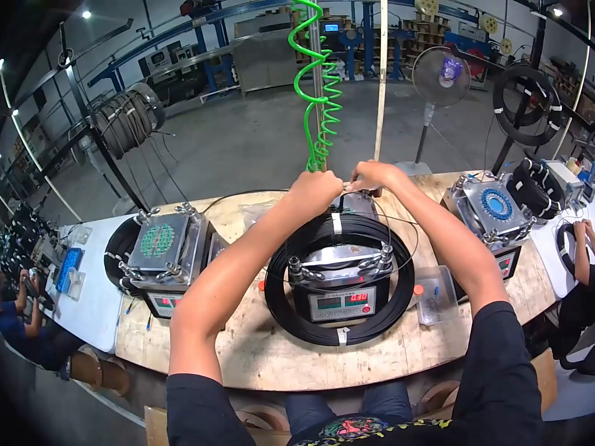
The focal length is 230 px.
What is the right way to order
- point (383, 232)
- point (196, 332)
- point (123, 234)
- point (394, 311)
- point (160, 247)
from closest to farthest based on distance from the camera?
point (196, 332) → point (383, 232) → point (394, 311) → point (160, 247) → point (123, 234)

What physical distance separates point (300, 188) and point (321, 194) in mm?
37

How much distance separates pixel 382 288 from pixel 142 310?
0.84 m

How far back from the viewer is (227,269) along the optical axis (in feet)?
0.94

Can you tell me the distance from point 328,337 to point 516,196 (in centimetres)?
102.1

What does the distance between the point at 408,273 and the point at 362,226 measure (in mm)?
140

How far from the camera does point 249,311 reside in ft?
2.16

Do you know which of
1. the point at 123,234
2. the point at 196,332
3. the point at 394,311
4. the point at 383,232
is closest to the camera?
the point at 196,332

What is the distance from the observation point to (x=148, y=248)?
503mm

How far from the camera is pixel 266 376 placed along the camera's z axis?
0.54 meters

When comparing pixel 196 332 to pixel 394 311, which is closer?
pixel 196 332

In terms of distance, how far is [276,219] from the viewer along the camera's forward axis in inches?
13.13

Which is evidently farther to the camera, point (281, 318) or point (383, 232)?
point (281, 318)

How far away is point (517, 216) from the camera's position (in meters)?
0.39

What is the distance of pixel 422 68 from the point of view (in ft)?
3.33

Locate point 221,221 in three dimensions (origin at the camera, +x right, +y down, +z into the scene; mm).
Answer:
(-308, -5, 889)

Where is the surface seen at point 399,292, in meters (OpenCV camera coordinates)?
(0.221, 0.157, 0.450)

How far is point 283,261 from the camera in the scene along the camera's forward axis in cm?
43.4

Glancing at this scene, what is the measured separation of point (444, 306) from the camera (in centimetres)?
55.4

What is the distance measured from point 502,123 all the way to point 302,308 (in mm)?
1067

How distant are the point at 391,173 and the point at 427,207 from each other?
103 millimetres

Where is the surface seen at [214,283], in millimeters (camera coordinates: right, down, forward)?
(-107, 78, 273)

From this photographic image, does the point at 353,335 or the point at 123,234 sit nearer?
the point at 353,335
